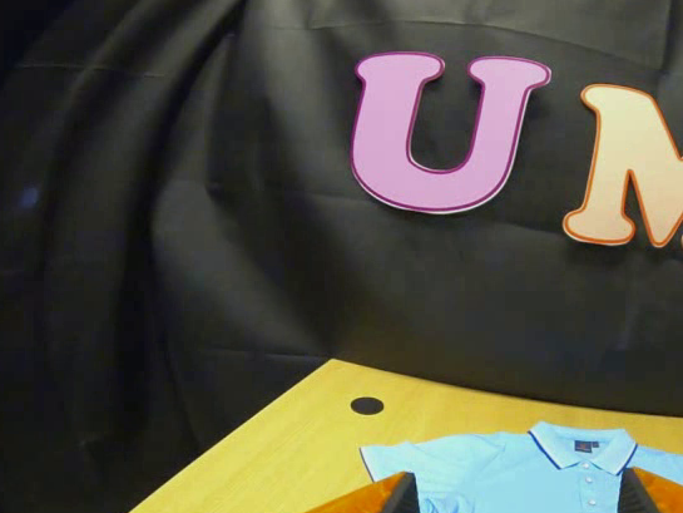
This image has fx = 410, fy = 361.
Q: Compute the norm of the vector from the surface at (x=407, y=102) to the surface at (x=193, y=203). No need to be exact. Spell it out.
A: Forty-seven centimetres
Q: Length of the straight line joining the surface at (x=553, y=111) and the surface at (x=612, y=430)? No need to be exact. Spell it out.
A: Fifty-six centimetres
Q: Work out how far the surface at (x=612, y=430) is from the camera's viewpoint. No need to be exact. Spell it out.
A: Forty-two centimetres
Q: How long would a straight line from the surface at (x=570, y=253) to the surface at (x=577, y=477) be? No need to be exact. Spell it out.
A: Thirty-seven centimetres
